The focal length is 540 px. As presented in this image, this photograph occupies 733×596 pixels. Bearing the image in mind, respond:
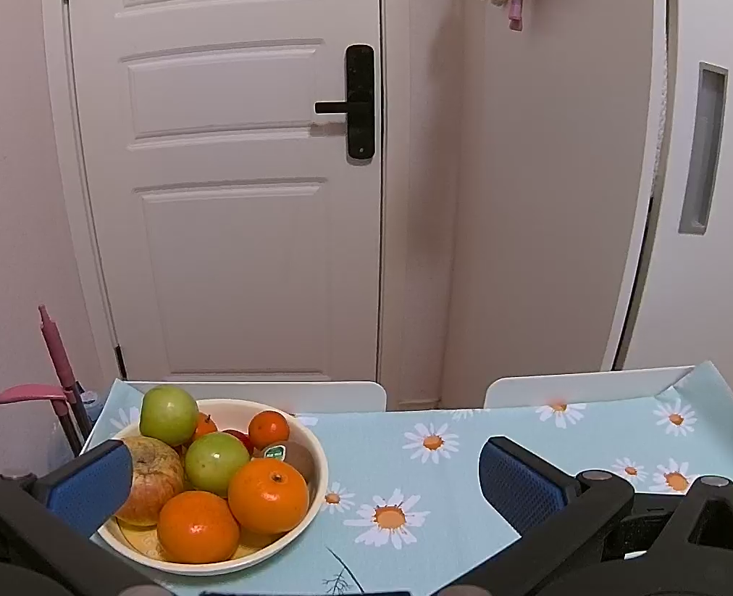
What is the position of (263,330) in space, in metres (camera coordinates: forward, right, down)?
(1.481, -0.285, 0.089)

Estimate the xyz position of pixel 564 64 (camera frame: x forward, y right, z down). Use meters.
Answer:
(0.677, 0.285, -0.326)

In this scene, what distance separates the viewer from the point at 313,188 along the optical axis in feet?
4.319

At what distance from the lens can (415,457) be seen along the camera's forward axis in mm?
483

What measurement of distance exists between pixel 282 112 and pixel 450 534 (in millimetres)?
1074

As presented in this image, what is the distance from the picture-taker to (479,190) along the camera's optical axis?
1.151 metres

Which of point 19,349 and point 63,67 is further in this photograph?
point 63,67

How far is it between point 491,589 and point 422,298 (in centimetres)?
141.9

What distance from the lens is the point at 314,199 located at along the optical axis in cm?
132.9

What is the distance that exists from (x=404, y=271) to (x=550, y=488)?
133.6 cm

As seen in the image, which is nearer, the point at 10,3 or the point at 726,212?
the point at 726,212

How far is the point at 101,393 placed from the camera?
1.474m

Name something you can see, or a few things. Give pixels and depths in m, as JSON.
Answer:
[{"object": "cream bowl", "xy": [295, 534], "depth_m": 0.356}, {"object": "white door", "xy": [233, 109], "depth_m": 1.216}, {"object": "reddish apple", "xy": [153, 479], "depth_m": 0.361}, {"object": "light blue daisy cloth", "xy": [458, 472], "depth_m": 0.466}]

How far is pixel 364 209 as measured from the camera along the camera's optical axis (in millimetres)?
1349

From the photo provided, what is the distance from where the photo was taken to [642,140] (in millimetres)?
515

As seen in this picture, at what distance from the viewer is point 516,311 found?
96.4 cm

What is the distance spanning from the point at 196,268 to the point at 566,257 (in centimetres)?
97.9

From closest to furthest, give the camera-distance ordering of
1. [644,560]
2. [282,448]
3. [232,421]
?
[644,560]
[282,448]
[232,421]
